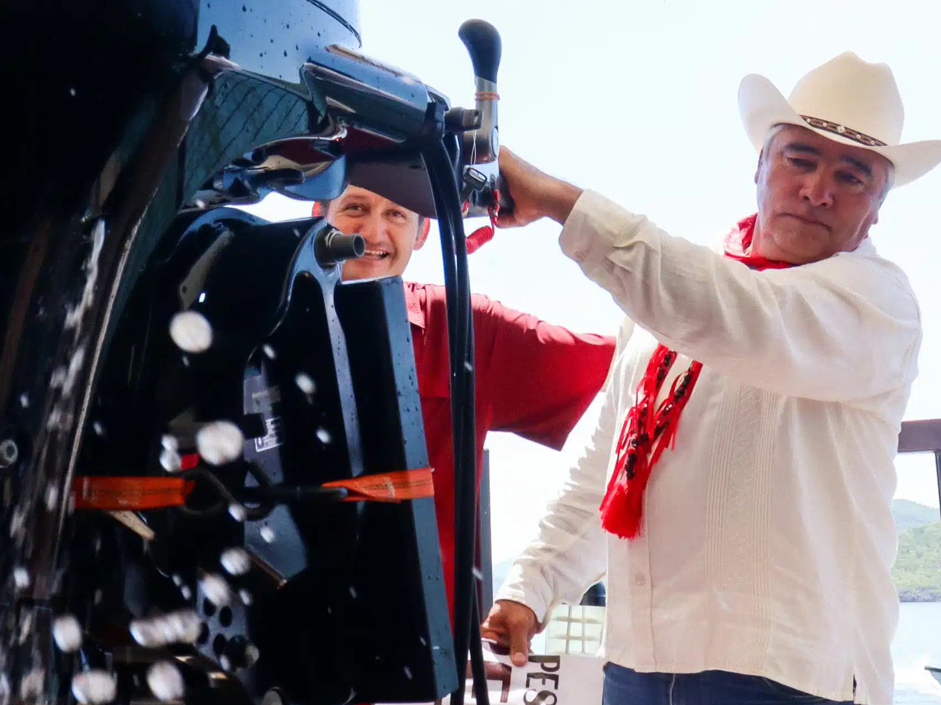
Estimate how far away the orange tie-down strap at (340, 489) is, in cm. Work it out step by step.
Opposite edges: (72, 496), (432, 482)
Real span ≈ 20.3 cm
Span in pixels = √((432 − 72)² + (496 − 482)²) = 360 px
Focal length ≈ 1510 px
Depth = focal length × real span / span in pixels = 1510 × 20.3 / 360 = 85.1 cm
